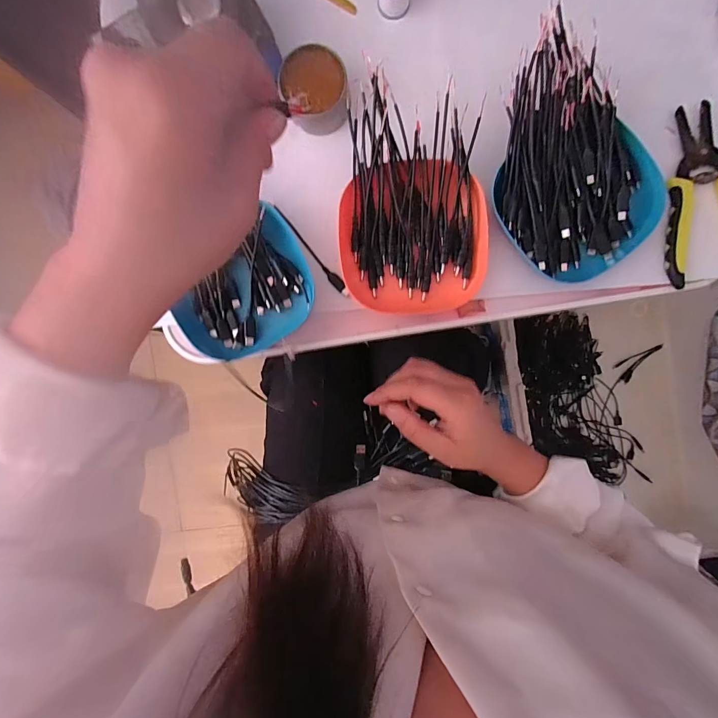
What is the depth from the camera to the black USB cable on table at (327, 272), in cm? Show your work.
Edge pixels: (276, 210), (346, 290)
Actual size across the line of sight ~ 10.9 cm
Size in the image = sqrt((346 - 276)**2 + (290 - 210)**2) = 106 px
Focal length ~ 370 px
Depth = focal length * actual size / size in the image = 370 * 10.9 / 106 = 38.0 cm
